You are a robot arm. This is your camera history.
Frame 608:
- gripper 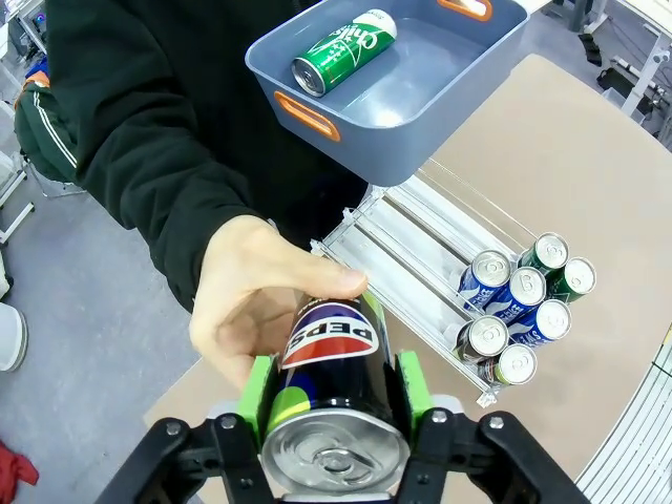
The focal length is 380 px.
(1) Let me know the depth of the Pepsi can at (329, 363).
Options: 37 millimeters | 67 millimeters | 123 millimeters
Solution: 123 millimeters
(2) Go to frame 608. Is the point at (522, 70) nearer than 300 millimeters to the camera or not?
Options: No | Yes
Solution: No
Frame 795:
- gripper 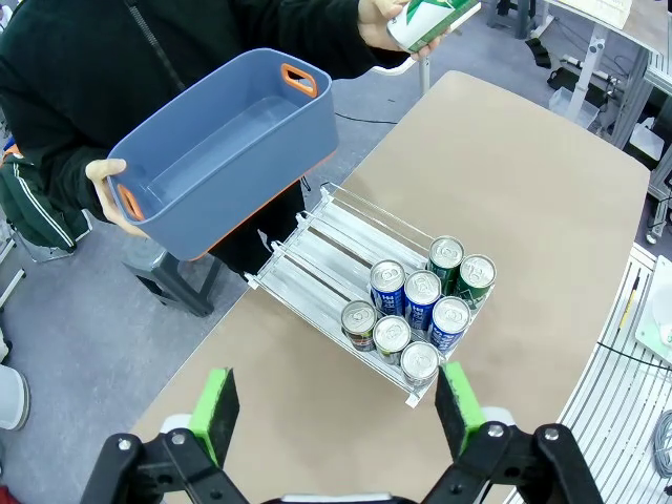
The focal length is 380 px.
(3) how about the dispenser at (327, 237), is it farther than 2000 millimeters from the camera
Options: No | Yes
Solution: No
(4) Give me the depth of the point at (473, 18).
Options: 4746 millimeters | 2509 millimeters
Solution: 2509 millimeters
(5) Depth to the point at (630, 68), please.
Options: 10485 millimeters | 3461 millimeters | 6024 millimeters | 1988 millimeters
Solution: 1988 millimeters
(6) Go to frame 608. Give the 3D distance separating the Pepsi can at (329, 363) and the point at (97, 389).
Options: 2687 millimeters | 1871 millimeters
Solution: 1871 millimeters
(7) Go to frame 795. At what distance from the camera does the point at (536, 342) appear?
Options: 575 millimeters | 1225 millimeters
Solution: 575 millimeters
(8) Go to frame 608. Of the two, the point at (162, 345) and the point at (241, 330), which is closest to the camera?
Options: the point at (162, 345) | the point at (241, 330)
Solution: the point at (241, 330)
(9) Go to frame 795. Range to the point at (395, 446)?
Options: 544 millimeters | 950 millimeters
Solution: 544 millimeters
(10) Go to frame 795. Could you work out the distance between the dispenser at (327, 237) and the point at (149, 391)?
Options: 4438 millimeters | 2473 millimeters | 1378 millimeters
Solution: 1378 millimeters
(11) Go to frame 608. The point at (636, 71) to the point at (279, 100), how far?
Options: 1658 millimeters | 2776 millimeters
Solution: 2776 millimeters
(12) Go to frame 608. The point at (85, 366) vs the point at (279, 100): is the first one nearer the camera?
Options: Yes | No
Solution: No
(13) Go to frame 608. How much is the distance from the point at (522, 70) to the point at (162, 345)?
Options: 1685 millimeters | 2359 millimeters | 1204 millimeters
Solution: 1685 millimeters
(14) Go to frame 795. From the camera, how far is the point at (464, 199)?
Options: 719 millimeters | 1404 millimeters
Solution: 719 millimeters
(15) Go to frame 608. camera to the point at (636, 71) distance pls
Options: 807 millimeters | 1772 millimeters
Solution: 1772 millimeters
